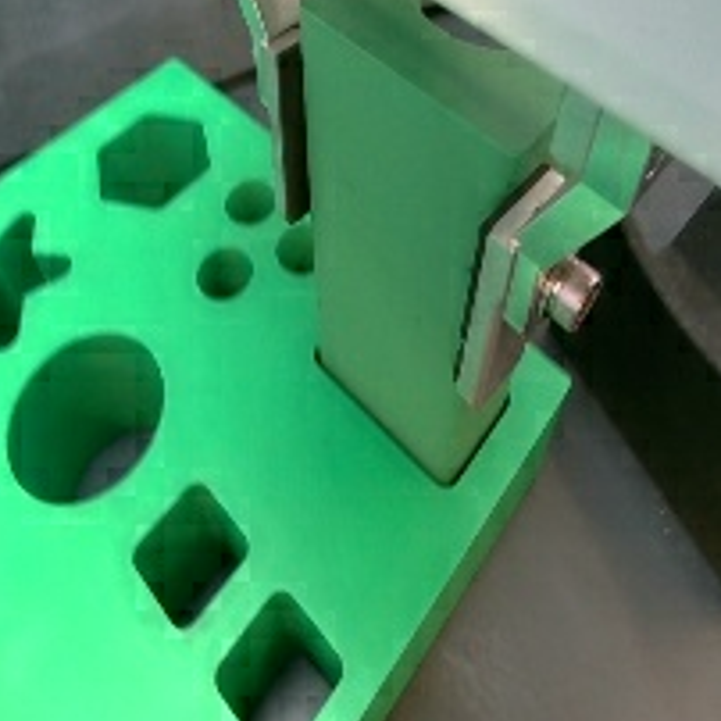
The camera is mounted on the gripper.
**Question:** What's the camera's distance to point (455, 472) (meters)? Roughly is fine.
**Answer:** Depth: 0.18 meters.

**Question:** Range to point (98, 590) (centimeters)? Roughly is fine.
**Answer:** Point (98, 590) sits about 16 centimeters away.

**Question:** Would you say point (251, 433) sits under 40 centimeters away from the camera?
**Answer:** Yes

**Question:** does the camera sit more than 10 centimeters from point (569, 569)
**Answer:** Yes

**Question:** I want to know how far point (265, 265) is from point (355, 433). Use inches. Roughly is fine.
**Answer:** Close to 3 inches.

